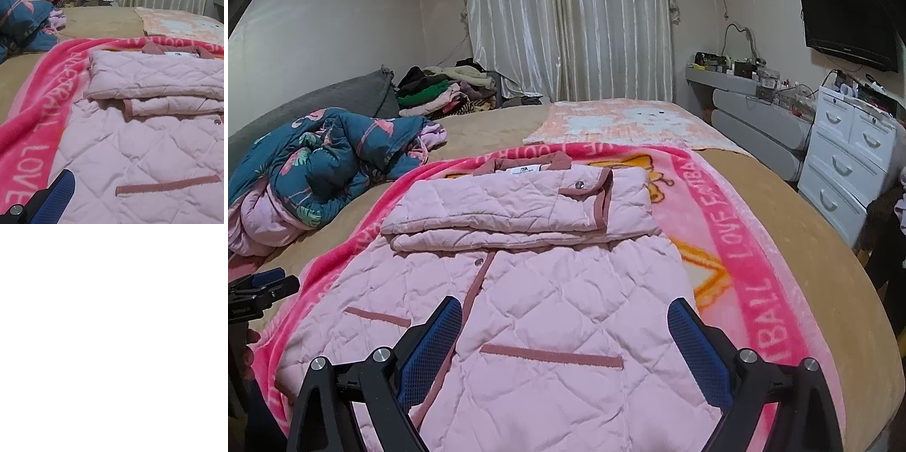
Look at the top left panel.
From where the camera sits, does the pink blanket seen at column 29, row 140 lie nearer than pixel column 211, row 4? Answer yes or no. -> Yes.
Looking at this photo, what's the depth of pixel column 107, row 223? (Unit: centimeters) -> 17.5 cm.
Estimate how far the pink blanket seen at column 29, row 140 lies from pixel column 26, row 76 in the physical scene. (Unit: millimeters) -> 291 mm.
